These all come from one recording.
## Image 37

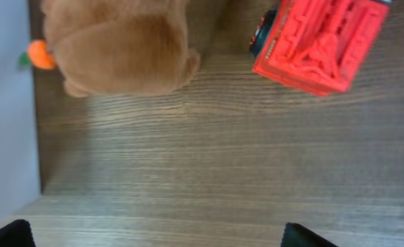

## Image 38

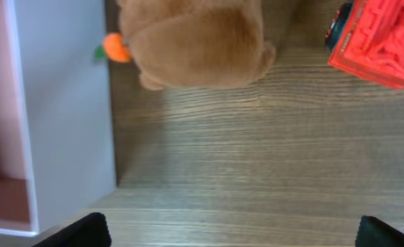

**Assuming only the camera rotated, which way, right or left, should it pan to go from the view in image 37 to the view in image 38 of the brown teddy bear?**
left

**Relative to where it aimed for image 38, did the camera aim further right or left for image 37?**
right

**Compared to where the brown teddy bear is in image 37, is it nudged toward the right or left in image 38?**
right

